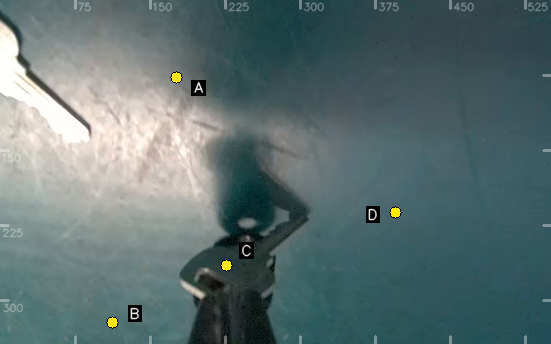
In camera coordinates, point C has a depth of 118 millimetres.
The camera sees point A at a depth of 118 millimetres.
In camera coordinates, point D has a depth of 151 millimetres.
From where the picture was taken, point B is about 164 millimetres away.
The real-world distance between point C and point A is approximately 55 millimetres.
